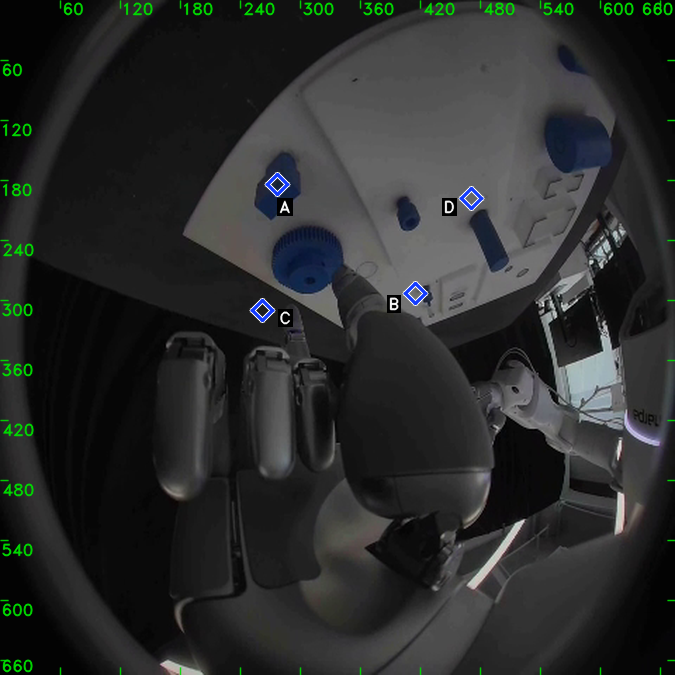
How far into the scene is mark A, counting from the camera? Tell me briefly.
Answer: Close to 7.5 cm.
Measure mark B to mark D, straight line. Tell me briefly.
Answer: 14.6 cm
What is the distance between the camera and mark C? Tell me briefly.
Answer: Roughly 22.8 cm.
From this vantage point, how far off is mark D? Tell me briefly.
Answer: That's 9.9 cm.
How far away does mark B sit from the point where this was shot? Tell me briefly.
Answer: 24.1 cm from the camera.
